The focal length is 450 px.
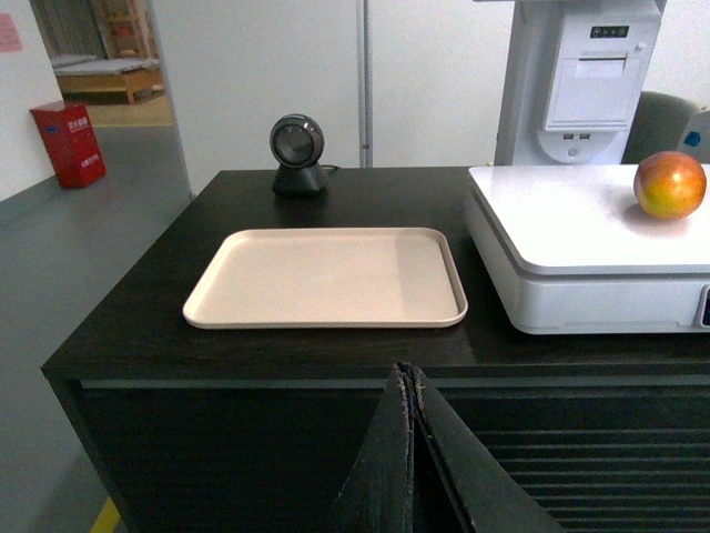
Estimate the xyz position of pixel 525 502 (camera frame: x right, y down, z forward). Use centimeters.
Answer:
(2.3, 3.2, 6.3)

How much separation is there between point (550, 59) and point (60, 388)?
70.0cm

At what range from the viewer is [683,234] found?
0.432 meters

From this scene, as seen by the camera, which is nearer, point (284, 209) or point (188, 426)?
point (188, 426)

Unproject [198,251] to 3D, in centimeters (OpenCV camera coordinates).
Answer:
(-23.2, -3.6, 62.2)

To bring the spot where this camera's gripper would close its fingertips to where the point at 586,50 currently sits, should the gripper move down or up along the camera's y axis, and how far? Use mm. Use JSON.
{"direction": "up", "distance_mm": 320}

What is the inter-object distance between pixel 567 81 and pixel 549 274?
0.347 m

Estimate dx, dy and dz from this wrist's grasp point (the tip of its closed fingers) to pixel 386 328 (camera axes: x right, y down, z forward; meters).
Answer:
(0.014, 0.030, 0.362)

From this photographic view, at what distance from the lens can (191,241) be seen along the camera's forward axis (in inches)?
25.54

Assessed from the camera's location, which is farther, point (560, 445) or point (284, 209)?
point (284, 209)

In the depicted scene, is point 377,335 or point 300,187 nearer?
point 377,335

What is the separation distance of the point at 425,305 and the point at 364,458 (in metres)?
0.420

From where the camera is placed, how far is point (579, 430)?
444 millimetres

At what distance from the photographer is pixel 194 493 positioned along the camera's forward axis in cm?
49.9

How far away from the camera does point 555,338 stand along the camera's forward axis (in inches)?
17.17

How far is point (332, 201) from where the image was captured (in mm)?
760

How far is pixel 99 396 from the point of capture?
0.442 metres

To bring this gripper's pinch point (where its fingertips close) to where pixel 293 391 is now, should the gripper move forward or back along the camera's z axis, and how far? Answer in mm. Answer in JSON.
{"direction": "forward", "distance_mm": 332}

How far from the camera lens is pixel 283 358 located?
1.407 feet

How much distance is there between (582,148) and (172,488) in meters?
0.718

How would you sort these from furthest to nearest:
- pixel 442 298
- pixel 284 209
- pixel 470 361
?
pixel 284 209
pixel 442 298
pixel 470 361

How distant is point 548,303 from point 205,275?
37.9cm

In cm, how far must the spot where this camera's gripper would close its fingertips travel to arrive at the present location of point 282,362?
34.1

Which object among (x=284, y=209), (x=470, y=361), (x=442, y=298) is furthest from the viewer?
(x=284, y=209)

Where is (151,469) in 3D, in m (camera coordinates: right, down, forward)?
(-0.233, 0.210, 0.485)

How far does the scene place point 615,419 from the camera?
43.7 centimetres

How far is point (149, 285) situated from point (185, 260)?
0.067 metres
